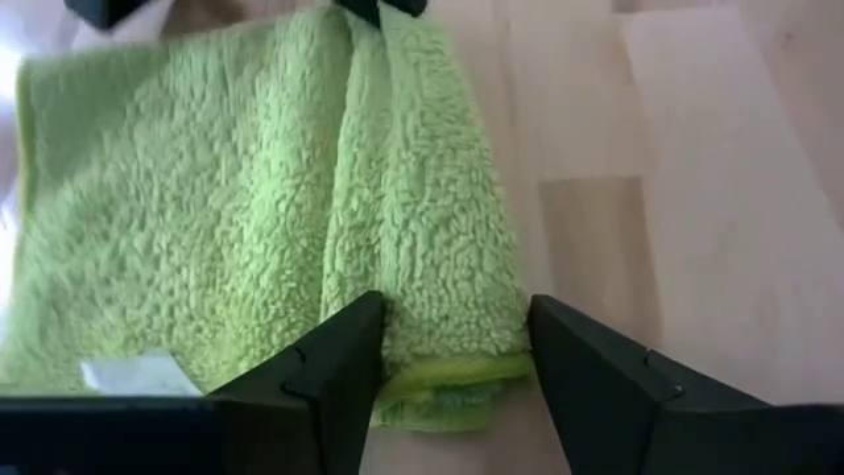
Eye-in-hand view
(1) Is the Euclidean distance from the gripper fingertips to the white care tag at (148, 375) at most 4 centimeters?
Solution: no
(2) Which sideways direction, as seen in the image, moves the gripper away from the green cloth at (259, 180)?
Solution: right
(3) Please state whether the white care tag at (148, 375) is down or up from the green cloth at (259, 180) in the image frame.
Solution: down
